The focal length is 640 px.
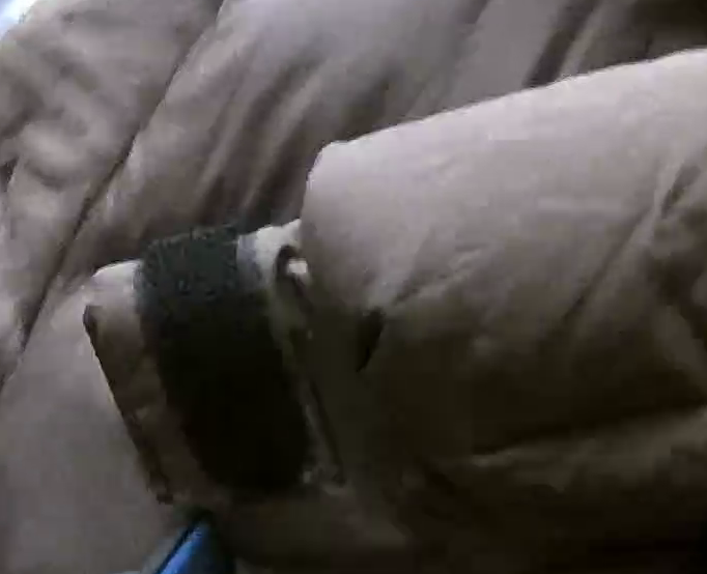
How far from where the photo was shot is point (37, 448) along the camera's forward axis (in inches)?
5.20

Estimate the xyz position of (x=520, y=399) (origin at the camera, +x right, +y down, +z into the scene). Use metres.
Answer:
(0.020, 0.014, 0.074)

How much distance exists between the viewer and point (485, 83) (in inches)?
5.45

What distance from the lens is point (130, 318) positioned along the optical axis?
90 mm

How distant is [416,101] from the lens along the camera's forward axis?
142 millimetres

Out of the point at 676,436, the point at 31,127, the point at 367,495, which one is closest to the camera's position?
the point at 676,436

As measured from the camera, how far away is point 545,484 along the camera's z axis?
0.073 m

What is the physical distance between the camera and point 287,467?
0.292ft

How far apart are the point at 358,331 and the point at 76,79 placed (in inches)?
5.25

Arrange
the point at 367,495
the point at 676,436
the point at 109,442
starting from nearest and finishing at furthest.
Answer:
the point at 676,436, the point at 367,495, the point at 109,442

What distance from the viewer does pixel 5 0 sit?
0.870 feet

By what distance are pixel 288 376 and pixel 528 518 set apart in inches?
1.47

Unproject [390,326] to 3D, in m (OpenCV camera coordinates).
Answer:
(0.004, 0.005, 0.076)

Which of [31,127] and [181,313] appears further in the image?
[31,127]

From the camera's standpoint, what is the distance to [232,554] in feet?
0.333

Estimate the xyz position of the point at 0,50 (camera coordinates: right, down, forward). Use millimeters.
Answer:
(-119, -78, 177)

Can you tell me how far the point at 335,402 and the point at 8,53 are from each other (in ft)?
0.551

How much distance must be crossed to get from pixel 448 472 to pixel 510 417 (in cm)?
1.2

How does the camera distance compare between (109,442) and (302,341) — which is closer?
(302,341)

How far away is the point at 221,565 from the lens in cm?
9.9

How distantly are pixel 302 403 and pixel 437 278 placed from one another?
0.090 feet

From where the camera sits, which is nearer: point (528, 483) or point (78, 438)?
point (528, 483)

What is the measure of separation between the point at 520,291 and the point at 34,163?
14.6cm
